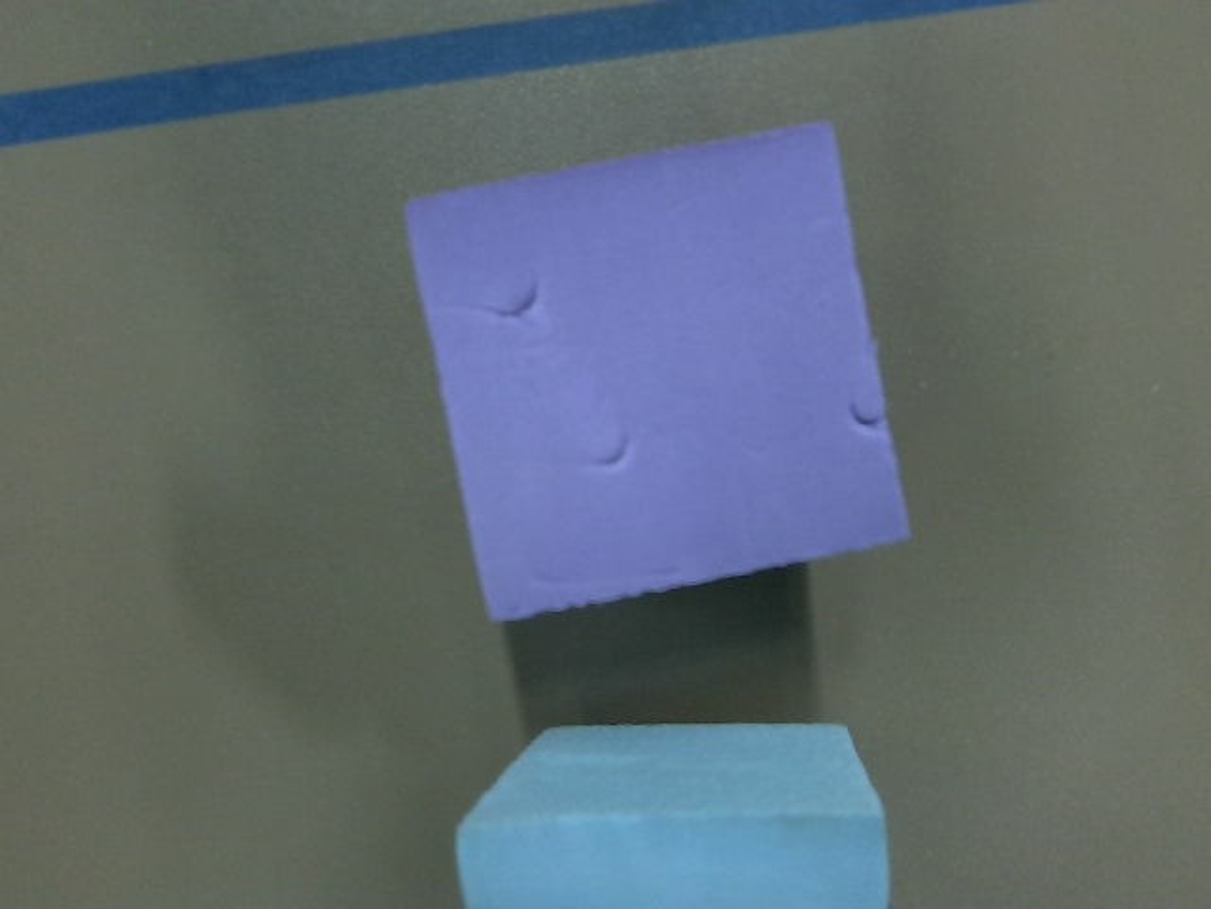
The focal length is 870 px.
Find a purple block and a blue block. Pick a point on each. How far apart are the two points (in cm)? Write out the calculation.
Purple block: pixel (657, 368), depth ≈ 12.2 cm
Blue block: pixel (612, 815), depth ≈ 11.7 cm
Offset across the image ≈ 6.1 cm
Depth offset = 12.2 - 11.7 = 0.5 cm
Straight-line distance = sqrt(offset across the image^2 + depth offset^2) = sqrt(6.1^2 + 0.5^2) = 6.1 cm
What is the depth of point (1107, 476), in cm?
18.6
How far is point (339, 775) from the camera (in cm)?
18.5
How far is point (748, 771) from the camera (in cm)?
13.3
